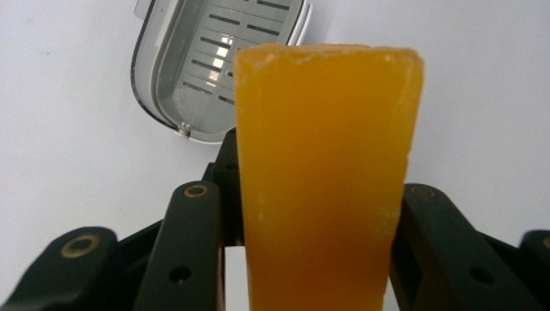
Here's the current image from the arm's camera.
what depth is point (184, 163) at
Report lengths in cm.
22.7 centimetres.

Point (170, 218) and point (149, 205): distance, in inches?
7.2 inches.

